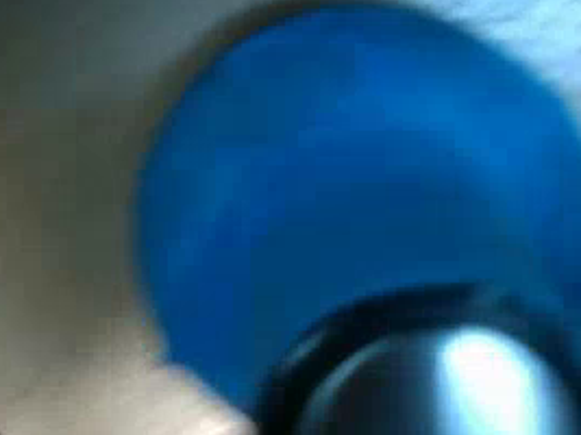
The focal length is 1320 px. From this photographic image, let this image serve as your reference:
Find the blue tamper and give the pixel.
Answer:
(375, 244)

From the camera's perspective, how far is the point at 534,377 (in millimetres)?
86

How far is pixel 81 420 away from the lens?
15.3cm

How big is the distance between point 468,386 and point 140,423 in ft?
0.243

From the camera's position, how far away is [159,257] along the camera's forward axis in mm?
137

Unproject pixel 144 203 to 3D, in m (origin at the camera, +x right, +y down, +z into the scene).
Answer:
(-0.016, -0.002, 0.142)

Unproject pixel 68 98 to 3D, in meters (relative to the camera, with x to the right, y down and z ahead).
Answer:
(-0.024, -0.013, 0.144)

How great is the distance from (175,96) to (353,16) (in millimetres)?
21

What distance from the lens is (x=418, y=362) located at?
3.39 inches

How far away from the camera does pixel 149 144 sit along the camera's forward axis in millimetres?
145

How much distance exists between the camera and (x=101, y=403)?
153 millimetres

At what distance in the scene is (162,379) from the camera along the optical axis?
5.99 inches

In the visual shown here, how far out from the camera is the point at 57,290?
0.489ft
